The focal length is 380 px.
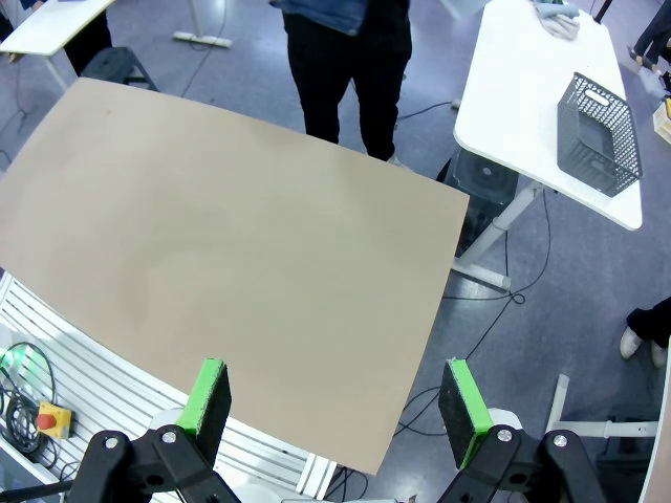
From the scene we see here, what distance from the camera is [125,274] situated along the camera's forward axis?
0.69m

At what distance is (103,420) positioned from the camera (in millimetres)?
705

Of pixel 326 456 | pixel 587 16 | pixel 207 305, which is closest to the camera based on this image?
pixel 326 456

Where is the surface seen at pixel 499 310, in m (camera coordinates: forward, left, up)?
(1.617, -0.744, -0.233)

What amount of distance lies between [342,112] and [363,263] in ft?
4.87

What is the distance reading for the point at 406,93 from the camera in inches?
80.42

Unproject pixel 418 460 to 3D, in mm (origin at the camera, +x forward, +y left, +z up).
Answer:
(1386, -337, -826)

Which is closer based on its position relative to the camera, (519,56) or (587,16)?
(519,56)

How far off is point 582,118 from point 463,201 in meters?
0.56

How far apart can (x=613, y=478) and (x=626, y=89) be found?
2921mm

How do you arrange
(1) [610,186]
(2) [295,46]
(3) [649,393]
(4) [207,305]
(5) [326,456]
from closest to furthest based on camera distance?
(5) [326,456] → (4) [207,305] → (1) [610,186] → (2) [295,46] → (3) [649,393]

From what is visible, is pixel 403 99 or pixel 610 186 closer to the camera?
pixel 610 186

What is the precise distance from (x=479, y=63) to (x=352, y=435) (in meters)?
1.02

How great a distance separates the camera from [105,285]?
0.68 meters

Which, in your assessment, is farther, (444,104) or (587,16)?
(444,104)

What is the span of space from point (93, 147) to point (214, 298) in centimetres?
54.5

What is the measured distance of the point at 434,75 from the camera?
211.4cm

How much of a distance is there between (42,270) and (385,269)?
76.5cm

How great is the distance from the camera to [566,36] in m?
1.06

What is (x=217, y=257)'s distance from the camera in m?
0.71

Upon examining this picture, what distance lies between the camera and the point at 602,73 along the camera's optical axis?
3.332 feet

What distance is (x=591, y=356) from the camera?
153.5 centimetres

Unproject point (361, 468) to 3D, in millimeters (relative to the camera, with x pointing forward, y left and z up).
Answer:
(590, -42, -363)
